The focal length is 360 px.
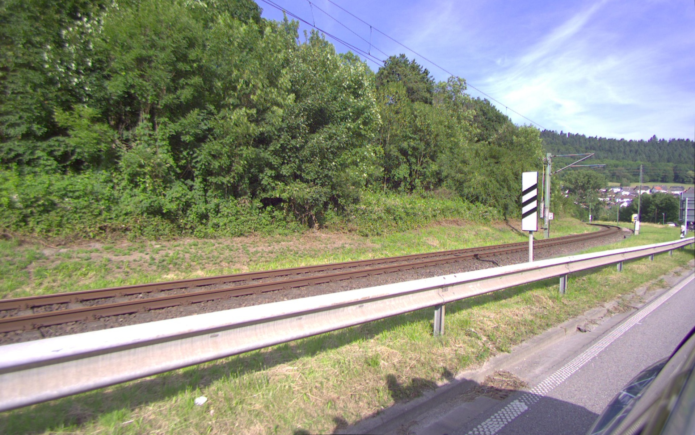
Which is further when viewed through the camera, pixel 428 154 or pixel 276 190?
pixel 428 154

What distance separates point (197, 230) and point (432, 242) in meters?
14.7

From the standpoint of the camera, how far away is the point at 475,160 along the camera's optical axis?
47.6 m

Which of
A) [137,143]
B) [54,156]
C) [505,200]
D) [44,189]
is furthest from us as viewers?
[505,200]

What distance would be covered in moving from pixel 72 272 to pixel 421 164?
134 ft

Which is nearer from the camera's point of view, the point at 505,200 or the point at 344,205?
the point at 344,205

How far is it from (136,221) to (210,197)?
12.1 ft

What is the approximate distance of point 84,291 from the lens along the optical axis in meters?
9.15

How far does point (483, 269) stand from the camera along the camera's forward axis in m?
10.8

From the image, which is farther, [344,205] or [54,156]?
[344,205]

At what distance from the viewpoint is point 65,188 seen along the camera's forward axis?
1271cm

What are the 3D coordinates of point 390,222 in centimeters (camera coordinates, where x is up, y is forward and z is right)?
(-58, 2461, 324)

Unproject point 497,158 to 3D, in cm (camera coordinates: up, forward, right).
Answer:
(682, 4619, 1991)

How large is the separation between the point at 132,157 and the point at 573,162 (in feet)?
115

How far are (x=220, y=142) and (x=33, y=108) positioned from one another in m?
7.68

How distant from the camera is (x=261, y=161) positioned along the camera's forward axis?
17403 millimetres

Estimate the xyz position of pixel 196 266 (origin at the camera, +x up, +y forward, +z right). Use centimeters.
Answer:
(-173, 1214, -495)

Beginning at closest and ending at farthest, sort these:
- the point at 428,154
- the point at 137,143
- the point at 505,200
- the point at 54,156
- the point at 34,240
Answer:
the point at 34,240 < the point at 137,143 < the point at 54,156 < the point at 505,200 < the point at 428,154

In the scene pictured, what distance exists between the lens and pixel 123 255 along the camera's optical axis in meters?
11.8

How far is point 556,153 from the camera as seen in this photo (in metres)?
34.1

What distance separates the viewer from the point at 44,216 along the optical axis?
471 inches

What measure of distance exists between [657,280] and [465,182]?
36.5m

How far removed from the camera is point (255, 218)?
17.4 m
